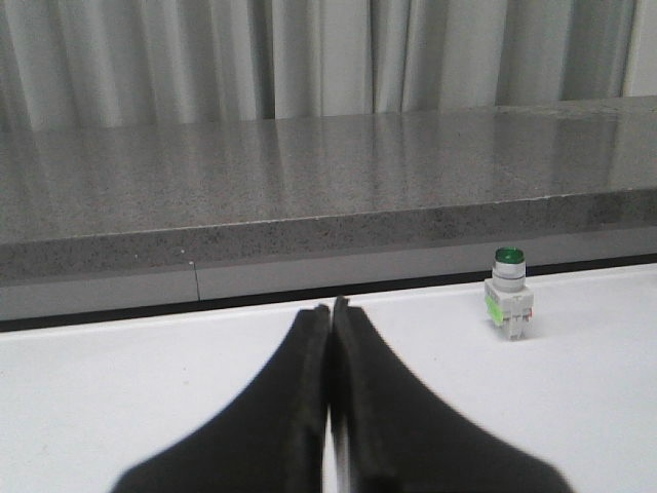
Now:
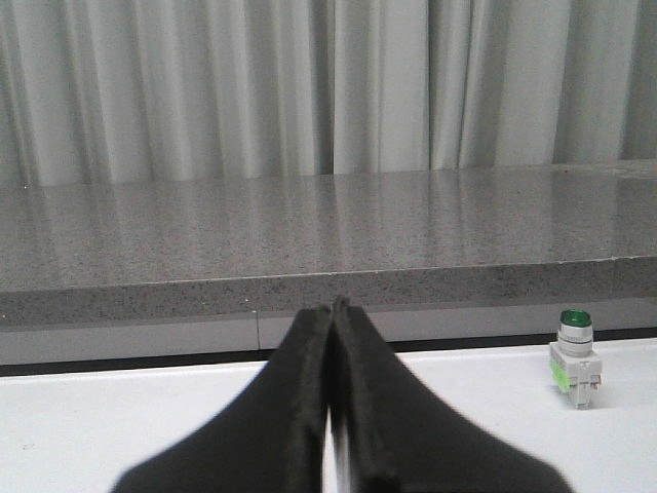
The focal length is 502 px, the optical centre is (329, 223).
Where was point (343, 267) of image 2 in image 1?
[283, 214]
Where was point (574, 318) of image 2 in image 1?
[508, 256]
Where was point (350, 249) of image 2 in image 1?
[291, 195]
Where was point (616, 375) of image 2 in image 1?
[546, 307]
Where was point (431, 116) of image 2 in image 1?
[374, 58]
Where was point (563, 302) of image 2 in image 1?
[498, 240]
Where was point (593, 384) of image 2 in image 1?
[525, 317]
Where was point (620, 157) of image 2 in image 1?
[559, 98]
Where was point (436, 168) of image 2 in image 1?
[380, 112]
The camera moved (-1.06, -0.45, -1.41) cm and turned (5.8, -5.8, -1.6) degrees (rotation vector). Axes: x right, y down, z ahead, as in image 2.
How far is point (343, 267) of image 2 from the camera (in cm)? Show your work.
Match in image 1: (283, 214)
Lens distortion: small
With the camera's turn undone = (283, 214) rotated by (-5.8, 5.8, 1.6) degrees = (333, 264)
Shift in x = 333 − 343 = -10 px
Pixels from centre = 333 − 329 = 4 px
Depth = (focal length × move right − pixels from centre × move ahead) ÷ shift = (502 × (-1.06) − 4 × (-1.41)) ÷ (-10) = (-532.12 − (-5.64)) ÷ (-10) = -526.48 ÷ (-10) = 52.6 cm
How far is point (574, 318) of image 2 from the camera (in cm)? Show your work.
Match in image 1: (508, 256)
Lens distortion: small
With the camera's turn undone = (508, 256) rotated by (-5.8, 5.8, 1.6) degrees = (569, 316)
Shift in x = 569 − 574 = -5 px, too small to triangulate
Depth ≈ 43.0 cm
